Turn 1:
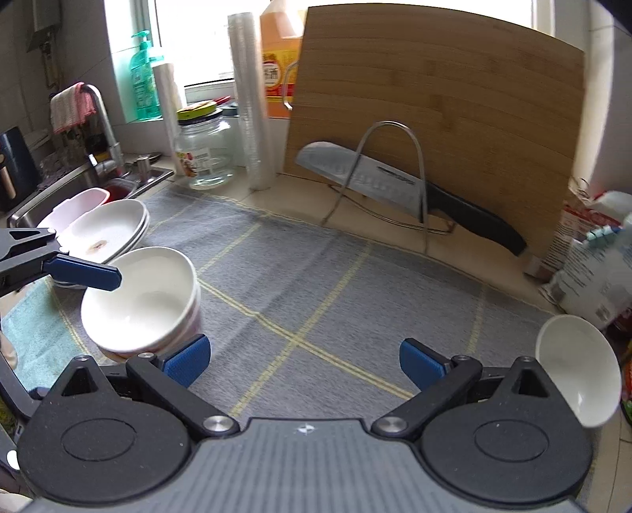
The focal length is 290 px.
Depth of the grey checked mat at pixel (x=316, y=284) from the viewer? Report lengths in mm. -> ~313 mm
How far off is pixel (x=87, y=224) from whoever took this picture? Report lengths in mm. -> ~384 mm
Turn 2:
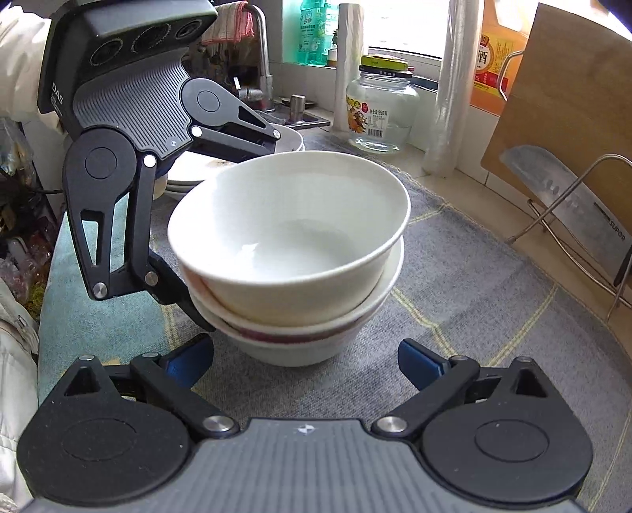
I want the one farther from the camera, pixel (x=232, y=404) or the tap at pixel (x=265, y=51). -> the tap at pixel (x=265, y=51)
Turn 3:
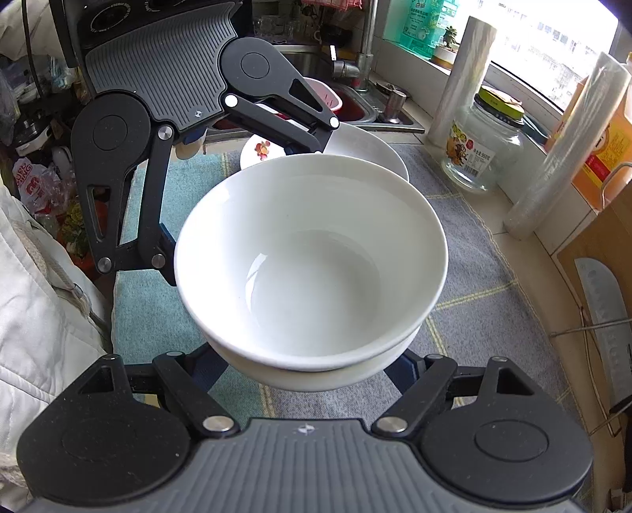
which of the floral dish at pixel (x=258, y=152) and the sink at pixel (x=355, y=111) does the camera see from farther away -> the sink
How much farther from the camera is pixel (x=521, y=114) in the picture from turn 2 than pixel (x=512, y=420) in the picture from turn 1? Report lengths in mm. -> 174 mm
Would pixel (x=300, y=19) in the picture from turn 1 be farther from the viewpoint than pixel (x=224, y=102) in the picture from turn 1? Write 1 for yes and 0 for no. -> 0
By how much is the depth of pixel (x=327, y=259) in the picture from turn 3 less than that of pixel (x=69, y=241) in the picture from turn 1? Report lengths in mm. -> 209 mm
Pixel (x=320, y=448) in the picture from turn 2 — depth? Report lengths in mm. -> ~48 mm
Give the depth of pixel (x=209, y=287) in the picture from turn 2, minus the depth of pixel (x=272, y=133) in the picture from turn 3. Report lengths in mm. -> -44 mm
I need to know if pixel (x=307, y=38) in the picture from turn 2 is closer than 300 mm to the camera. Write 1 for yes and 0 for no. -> 0
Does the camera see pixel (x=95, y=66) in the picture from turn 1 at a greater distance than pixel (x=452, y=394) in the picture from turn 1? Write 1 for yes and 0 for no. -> 1
